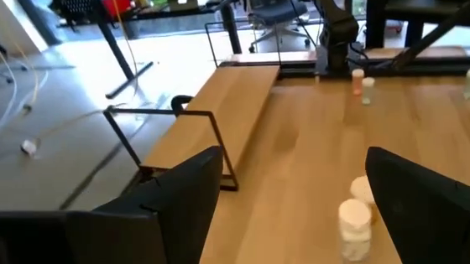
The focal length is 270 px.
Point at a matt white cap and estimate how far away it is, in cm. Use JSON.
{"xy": [368, 82], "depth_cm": 61.5}
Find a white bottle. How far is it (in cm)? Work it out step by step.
Location: (353, 210)
Endpoints: (340, 230), (370, 230)
Span in pixels = 370 − 340 = 30 px
Physical span ≈ 3.6 cm
Distance = focal length × physical span ÷ span in pixels = 270 × 3.6 ÷ 30 = 32.4 cm
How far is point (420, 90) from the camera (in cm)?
65.5
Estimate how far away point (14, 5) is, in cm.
371.5
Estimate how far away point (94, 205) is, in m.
1.634
